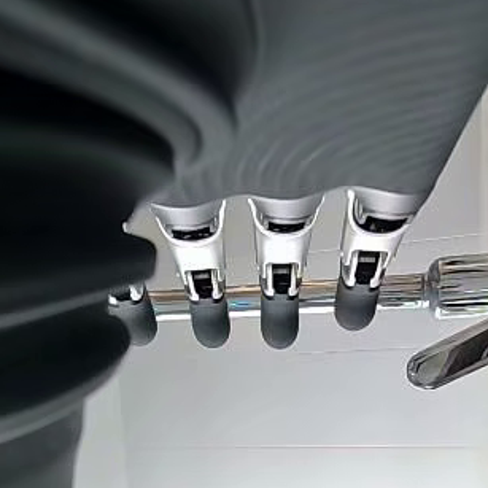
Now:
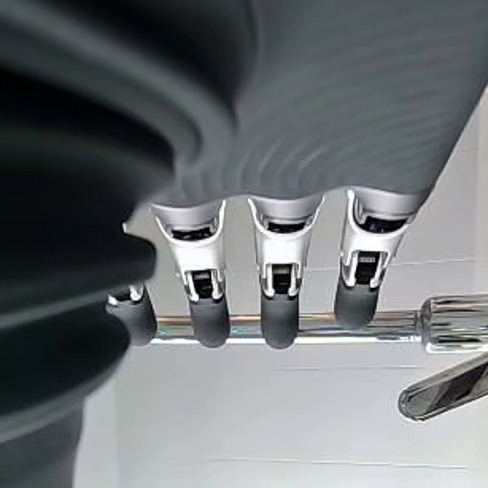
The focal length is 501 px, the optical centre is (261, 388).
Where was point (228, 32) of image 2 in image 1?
on the gripper
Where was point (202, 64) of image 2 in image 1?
on the gripper
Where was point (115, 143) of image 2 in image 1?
on the gripper
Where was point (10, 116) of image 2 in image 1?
on the gripper
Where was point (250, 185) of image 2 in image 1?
on the gripper
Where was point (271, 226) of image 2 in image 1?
on the gripper
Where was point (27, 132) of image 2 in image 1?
on the gripper
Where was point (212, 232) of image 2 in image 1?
on the gripper
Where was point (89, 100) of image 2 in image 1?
on the gripper
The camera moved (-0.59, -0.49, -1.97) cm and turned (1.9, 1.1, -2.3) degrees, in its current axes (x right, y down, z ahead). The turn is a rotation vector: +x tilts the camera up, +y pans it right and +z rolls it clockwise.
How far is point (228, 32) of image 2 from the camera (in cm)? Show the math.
Same point in image 1: it moves with the camera, so can't triangulate
Depth by eye ≈ 6.0 cm
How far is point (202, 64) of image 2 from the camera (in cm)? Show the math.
Same point in image 1: it moves with the camera, so can't triangulate
Depth by eye ≈ 6.1 cm
